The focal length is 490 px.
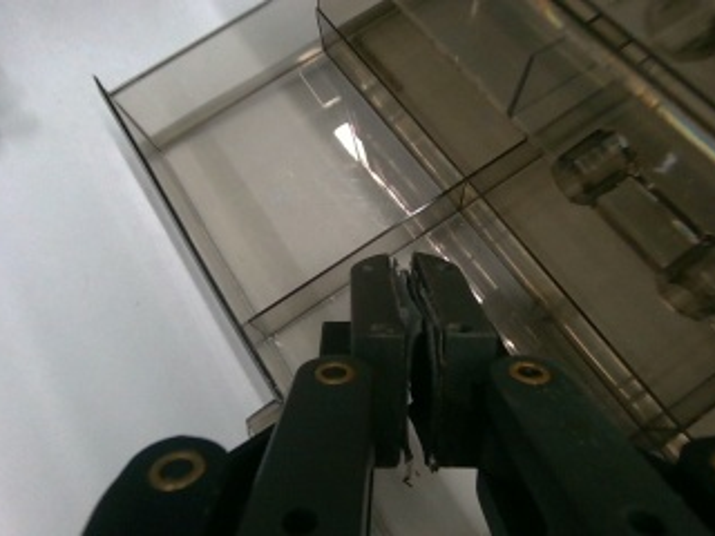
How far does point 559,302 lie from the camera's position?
0.129 metres

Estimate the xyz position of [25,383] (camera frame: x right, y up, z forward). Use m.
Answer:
(-0.091, -0.032, 0.133)

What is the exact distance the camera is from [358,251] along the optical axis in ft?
0.387

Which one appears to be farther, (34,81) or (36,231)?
(34,81)

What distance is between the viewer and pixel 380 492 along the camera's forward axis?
11.6 centimetres

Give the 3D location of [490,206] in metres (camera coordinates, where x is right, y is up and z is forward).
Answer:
(0.038, 0.018, 0.139)

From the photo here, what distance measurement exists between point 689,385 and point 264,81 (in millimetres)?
151

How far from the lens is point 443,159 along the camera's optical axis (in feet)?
0.484

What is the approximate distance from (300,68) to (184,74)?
0.132 feet

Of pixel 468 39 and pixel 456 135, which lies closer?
pixel 468 39

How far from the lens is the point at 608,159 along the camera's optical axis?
0.266ft

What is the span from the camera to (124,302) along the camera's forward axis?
0.139 metres

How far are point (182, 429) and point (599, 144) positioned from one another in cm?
11.6

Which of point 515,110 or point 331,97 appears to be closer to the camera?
point 515,110

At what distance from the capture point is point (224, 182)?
0.491ft

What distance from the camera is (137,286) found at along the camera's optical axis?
14.1 centimetres

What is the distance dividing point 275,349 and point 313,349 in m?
0.011
